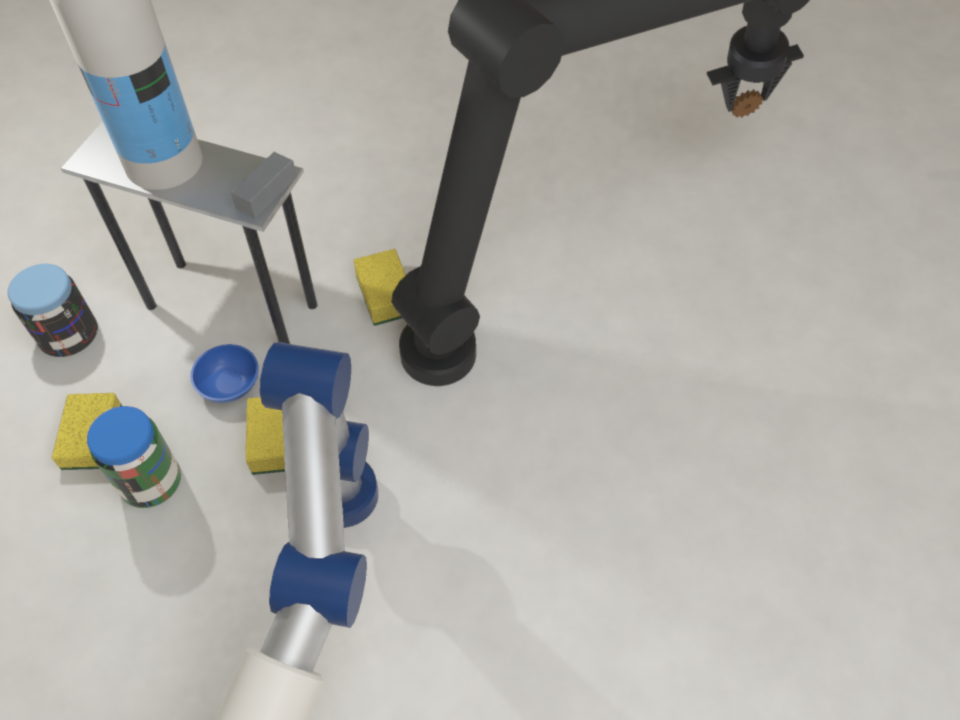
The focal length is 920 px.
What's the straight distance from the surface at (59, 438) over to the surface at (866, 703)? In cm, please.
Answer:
96.9 centimeters
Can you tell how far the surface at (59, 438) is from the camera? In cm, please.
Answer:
111.6 centimeters
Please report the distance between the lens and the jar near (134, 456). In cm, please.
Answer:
100.6 centimeters
